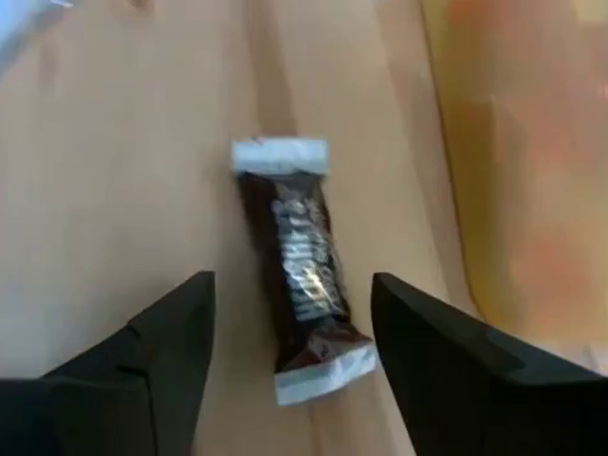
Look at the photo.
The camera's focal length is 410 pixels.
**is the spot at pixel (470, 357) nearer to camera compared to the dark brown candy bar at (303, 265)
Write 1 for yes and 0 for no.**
1

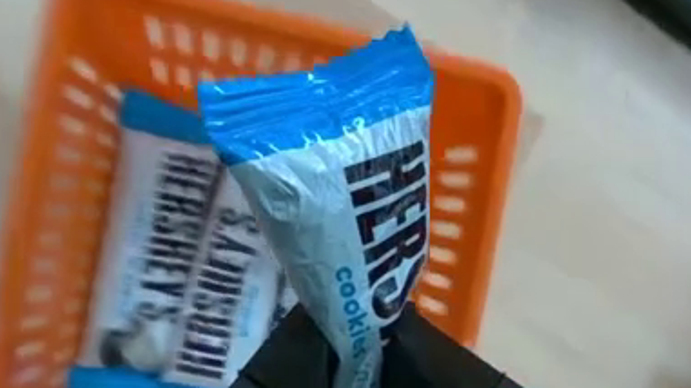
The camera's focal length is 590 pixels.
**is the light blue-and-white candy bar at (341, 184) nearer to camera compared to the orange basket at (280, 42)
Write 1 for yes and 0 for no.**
1

